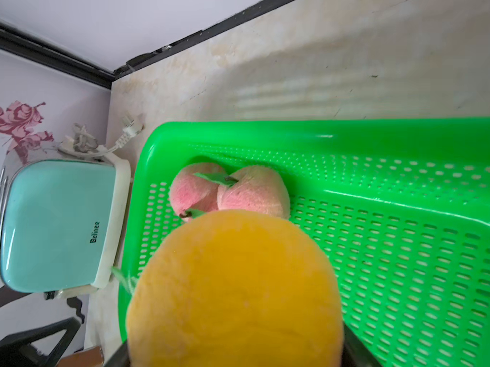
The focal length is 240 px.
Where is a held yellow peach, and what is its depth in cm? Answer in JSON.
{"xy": [236, 316], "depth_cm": 6.7}
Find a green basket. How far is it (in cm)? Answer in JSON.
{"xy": [424, 143], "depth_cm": 11.9}
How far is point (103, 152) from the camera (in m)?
0.476
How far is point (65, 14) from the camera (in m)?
0.452
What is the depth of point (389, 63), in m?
0.212
